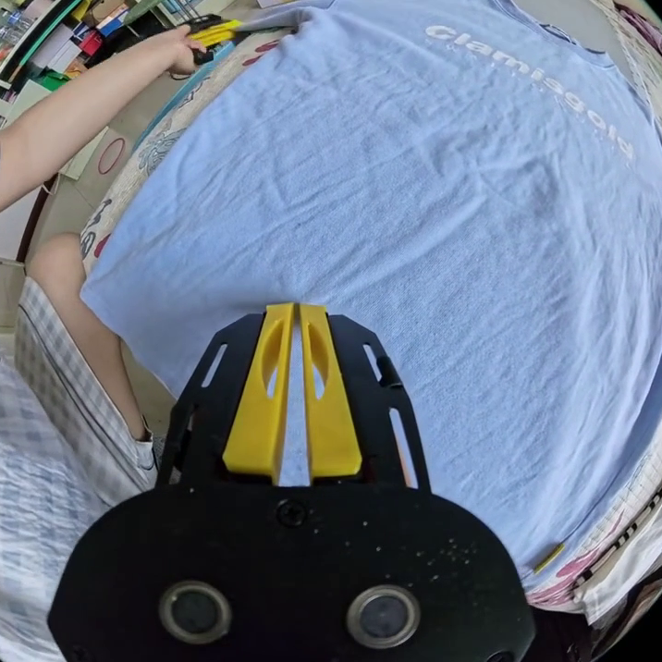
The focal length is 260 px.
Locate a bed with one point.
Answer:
(637, 529)

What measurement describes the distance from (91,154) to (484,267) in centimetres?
204.2

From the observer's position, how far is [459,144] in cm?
18.1

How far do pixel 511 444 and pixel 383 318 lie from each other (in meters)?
0.156

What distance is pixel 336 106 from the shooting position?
198mm

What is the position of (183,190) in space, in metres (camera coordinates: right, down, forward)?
(-0.154, -0.148, 0.222)

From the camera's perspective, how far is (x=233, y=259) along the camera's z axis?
21.4 cm

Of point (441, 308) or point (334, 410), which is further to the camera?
point (441, 308)

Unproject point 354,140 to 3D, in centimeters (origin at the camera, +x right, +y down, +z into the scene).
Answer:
(2.6, -17.0, 19.7)

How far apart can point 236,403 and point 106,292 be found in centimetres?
29.7

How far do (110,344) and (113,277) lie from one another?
0.105 m

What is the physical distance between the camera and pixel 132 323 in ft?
0.759

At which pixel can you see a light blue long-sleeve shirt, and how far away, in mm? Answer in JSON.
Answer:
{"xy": [424, 233], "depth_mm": 190}

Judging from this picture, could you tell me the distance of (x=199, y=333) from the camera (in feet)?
0.721

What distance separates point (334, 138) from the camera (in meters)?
0.200

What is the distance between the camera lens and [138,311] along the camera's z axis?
9.05 inches

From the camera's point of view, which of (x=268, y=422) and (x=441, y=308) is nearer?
(x=268, y=422)

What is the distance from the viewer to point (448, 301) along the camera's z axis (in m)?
0.189

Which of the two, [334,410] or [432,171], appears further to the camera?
[432,171]
